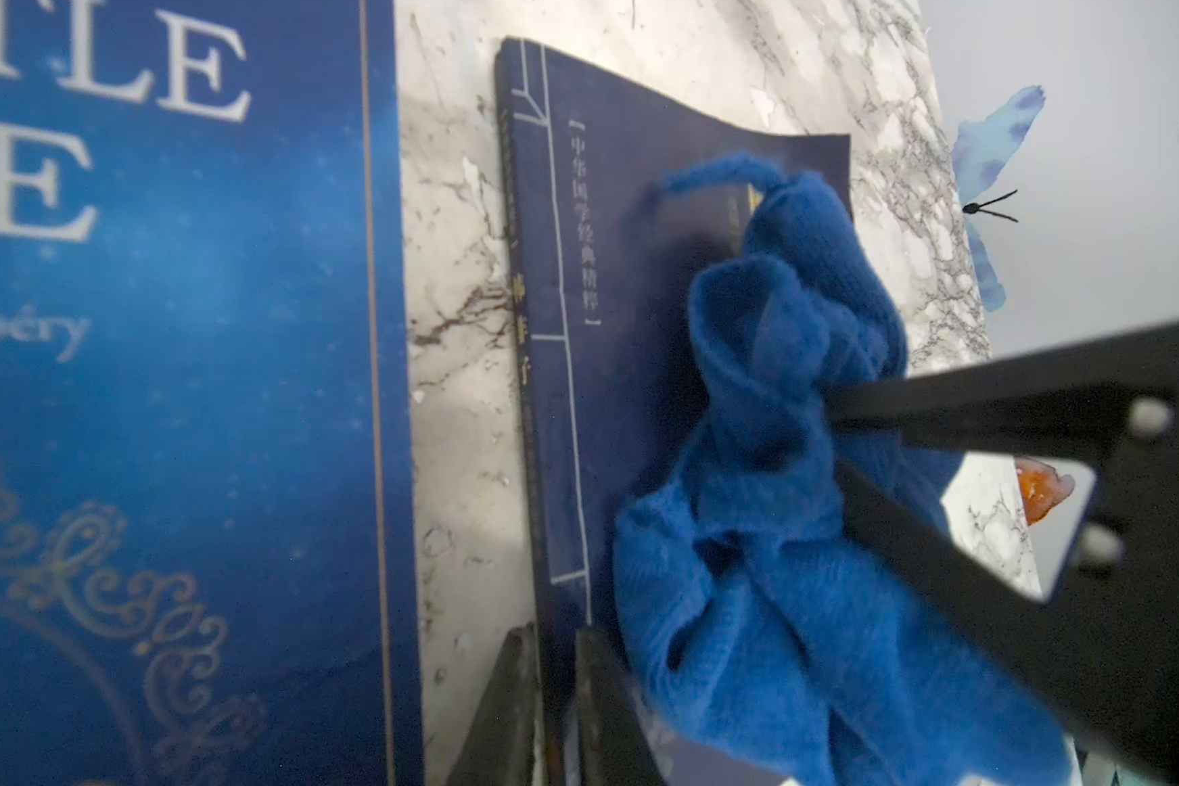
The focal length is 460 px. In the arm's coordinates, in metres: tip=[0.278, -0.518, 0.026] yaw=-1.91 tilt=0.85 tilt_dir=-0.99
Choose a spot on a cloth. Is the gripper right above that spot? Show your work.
Cloth: at (767, 466)
Spot straight below the gripper: (542, 643)
Gap right in the image ≈ 0.037 m
Gap up in the image ≈ 0.033 m
Image right, in the arm's axes = (cos(yaw), sin(yaw)) = (cos(-1.91), sin(-1.91)) = (-0.333, -0.943)
Image up, in the arm's axes = (-sin(yaw), cos(yaw)) = (0.943, -0.333)
Move = gap right × image right + gap up × image up = 0.037 × (-0.333, -0.943) + 0.033 × (0.943, -0.333) = (0.019, -0.046) m
New position = tip + move = (0.278, -0.518) + (0.019, -0.046) = (0.297, -0.564) m
Distance to move = √(0.019² + (-0.046)²) = 0.050 m
Lined up (within 0.02 m)? 0.050 ≥ 0.02, so no
